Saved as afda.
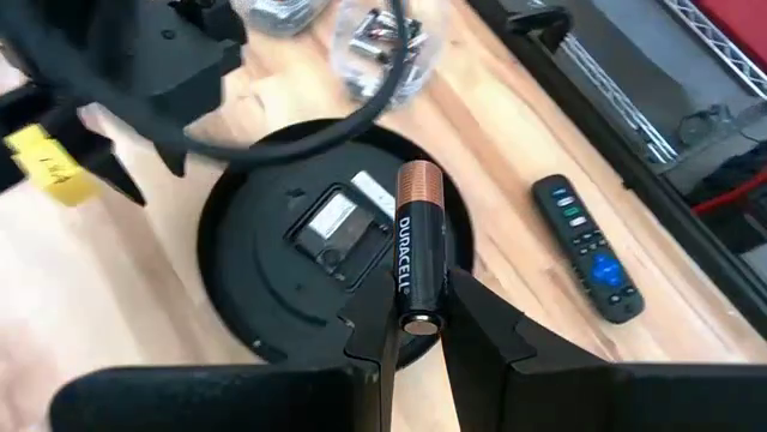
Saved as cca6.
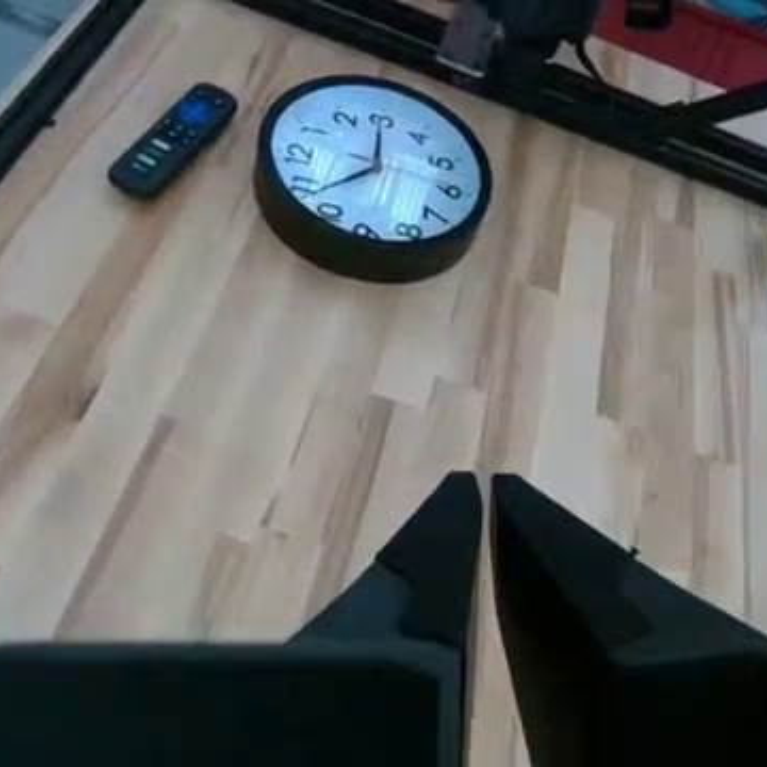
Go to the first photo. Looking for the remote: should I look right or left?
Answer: right
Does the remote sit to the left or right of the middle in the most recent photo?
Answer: left
